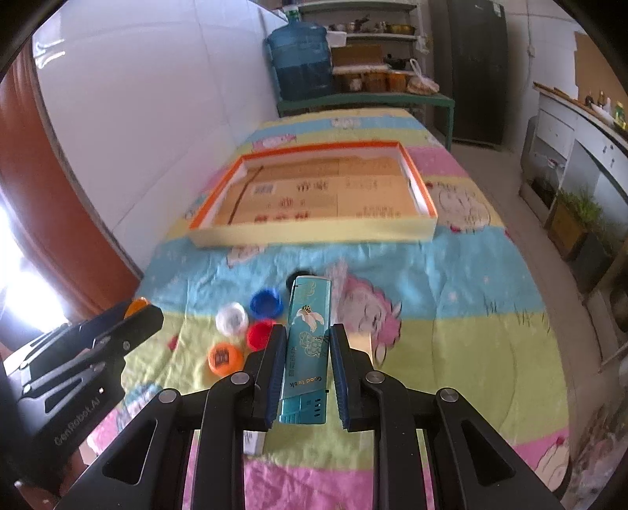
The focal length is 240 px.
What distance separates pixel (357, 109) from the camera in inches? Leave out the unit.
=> 26.5
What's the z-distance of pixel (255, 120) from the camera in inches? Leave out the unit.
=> 27.4
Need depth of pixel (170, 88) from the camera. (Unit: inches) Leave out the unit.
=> 11.9
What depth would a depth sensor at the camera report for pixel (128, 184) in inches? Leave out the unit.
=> 10.4
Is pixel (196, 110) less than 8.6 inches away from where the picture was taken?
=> No.
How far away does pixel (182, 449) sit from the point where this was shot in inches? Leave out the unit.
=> 2.0
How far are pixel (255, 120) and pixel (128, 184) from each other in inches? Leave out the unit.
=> 22.8
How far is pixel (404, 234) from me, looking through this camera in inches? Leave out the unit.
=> 9.7
